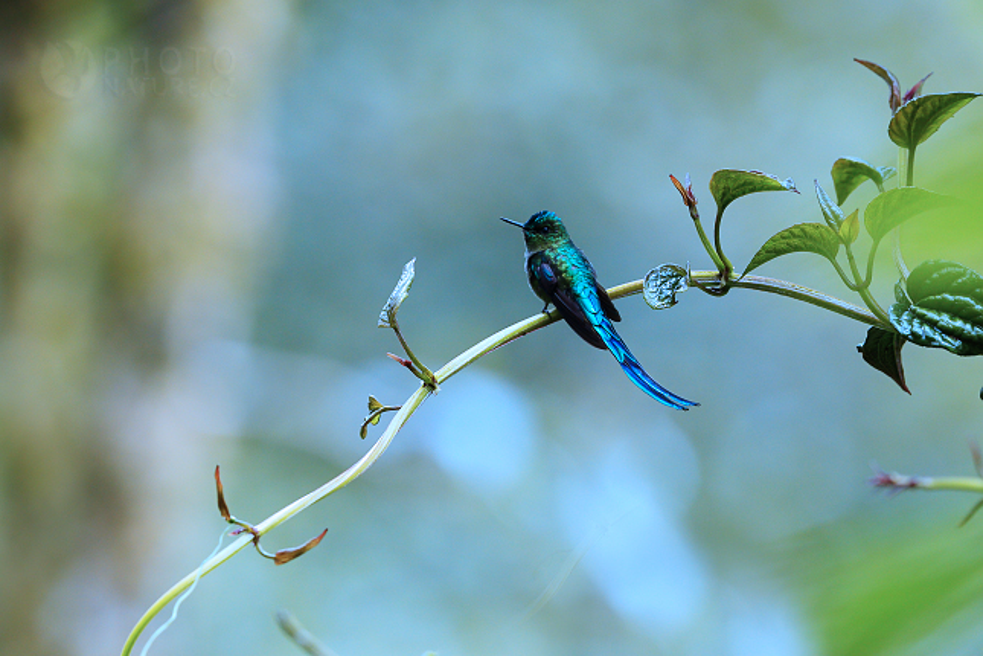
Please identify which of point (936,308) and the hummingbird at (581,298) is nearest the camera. Point (936,308).
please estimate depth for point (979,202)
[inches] 7.2 inches.
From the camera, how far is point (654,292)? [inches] 13.6 inches.
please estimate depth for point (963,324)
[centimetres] 30.5 centimetres.
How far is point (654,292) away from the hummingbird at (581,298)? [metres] 0.122 metres.
